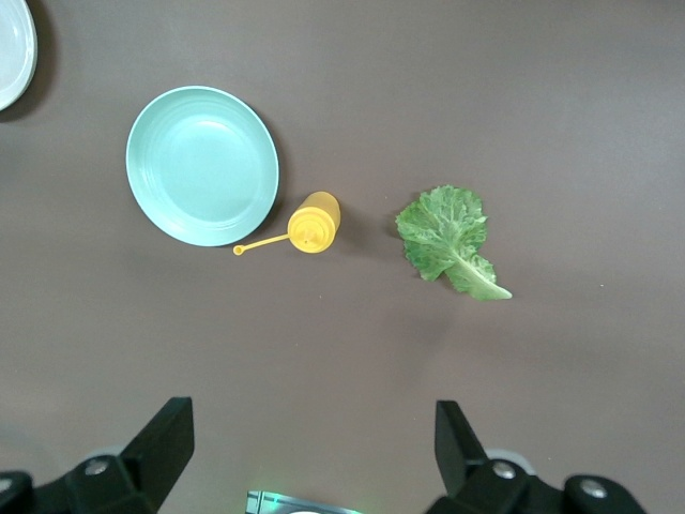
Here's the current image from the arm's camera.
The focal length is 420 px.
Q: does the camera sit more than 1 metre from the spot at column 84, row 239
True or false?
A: false
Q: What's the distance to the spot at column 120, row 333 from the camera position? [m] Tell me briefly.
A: 0.621 metres.
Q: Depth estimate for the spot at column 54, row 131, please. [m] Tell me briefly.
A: The depth is 0.549 metres.
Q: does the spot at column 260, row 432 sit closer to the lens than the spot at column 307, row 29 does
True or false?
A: false
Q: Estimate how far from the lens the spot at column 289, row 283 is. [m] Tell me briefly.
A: Close to 0.581 metres.
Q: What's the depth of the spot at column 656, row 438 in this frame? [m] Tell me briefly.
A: Looks like 0.606 metres.
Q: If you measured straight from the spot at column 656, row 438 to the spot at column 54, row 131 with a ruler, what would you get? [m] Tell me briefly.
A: Roughly 0.956 metres.
